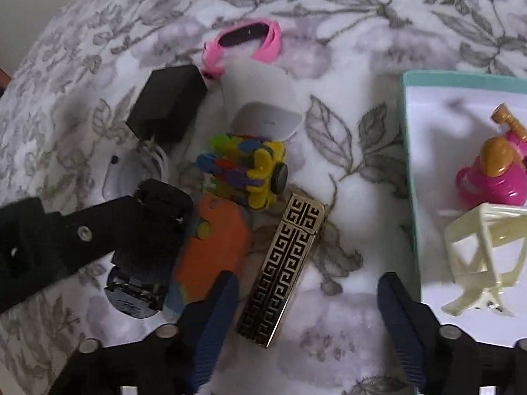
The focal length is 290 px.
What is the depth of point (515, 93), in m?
0.14
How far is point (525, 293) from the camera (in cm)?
12.3
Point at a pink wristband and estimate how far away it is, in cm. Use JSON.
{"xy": [245, 46], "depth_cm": 20.2}
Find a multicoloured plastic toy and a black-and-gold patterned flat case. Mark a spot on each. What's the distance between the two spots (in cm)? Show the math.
Multicoloured plastic toy: at (245, 171), depth ≈ 13.4 cm
Black-and-gold patterned flat case: at (287, 268), depth ≈ 13.6 cm
Gap in the image plane ≈ 5.1 cm
Depth gap = 13.6 - 13.4 = 0.2 cm
Distance = √(gap in the image plane² + depth gap²) = √(5.1² + 0.2²) = 5.1 cm
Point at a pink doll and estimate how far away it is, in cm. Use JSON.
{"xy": [504, 171], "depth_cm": 10.8}
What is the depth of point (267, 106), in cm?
14.1
